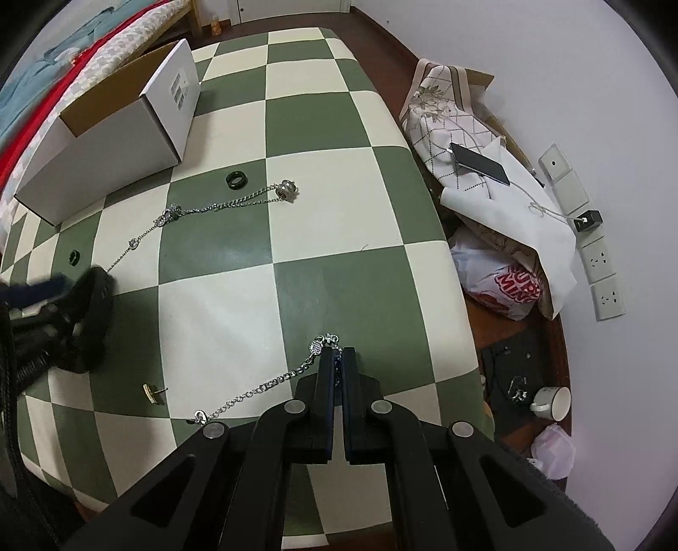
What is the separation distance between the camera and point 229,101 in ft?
0.584

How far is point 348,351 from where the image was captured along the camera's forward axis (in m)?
0.115

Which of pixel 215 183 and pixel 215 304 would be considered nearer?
pixel 215 304

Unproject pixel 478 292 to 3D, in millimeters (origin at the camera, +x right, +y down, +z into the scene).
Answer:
(315, 10, 524)

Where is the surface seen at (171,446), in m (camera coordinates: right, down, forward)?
(-0.095, 0.091, 0.108)

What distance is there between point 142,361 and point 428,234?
0.190 metres

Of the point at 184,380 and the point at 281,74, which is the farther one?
the point at 281,74

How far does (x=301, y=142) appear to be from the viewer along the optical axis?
0.538 ft

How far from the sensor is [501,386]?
0.526 m

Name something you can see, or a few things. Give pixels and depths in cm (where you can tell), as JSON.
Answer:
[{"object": "cup", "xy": [551, 403]}, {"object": "silver chain bracelet", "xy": [271, 384]}, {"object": "phone", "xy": [479, 163], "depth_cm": 47.0}, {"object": "gold stud", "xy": [151, 392], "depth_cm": 11.5}, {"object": "dark ring", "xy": [236, 180]}]

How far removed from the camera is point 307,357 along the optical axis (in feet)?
0.418

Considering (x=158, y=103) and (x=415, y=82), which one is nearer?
(x=158, y=103)

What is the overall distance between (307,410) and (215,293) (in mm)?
88

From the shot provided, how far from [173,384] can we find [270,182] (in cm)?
13.5

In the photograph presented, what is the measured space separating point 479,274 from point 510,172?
0.275 m

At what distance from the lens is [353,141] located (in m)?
0.167

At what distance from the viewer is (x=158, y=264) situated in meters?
0.135

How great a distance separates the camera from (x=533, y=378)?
0.527m
